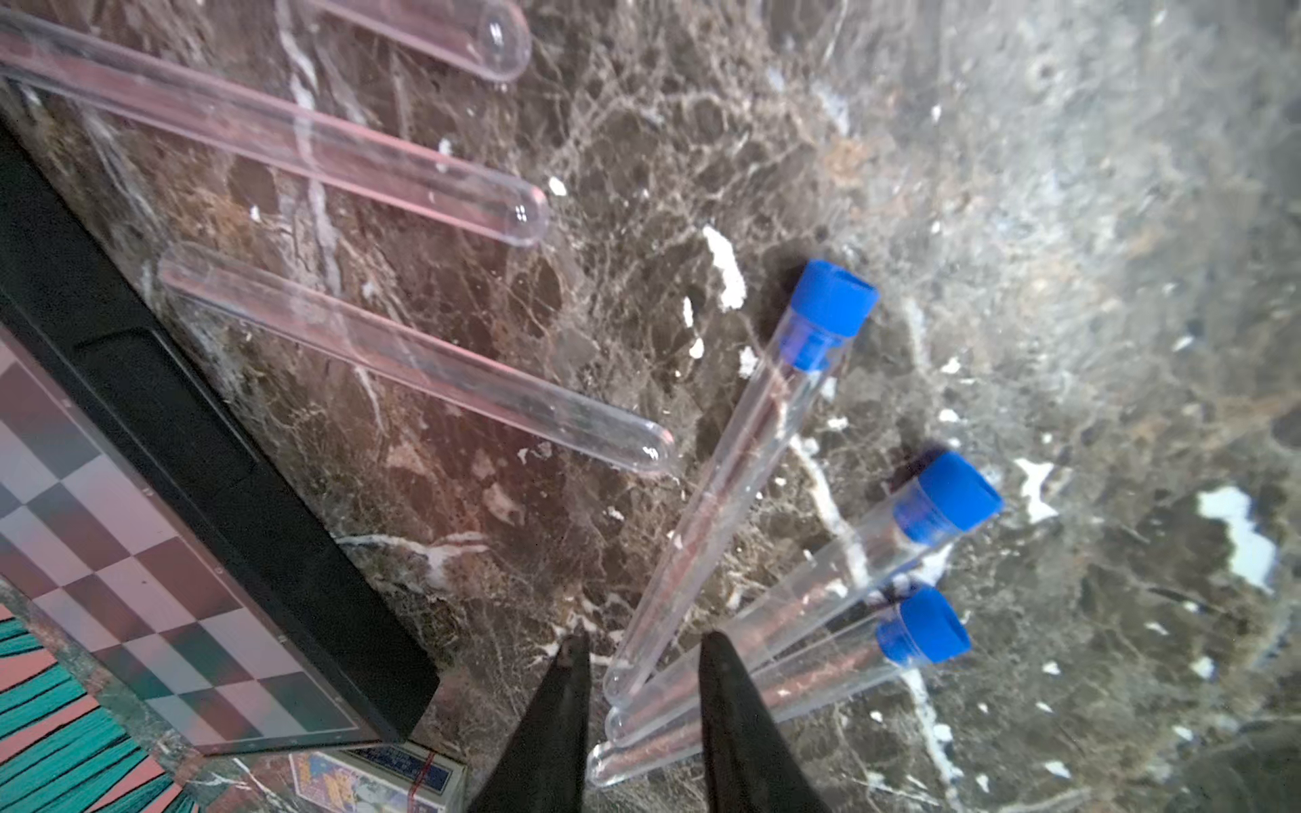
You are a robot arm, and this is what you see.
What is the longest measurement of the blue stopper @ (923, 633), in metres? 0.024 m
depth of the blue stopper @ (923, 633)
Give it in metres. 0.127 m
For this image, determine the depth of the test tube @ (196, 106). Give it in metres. 0.120 m
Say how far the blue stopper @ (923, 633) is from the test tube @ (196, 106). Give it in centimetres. 23.7 cm
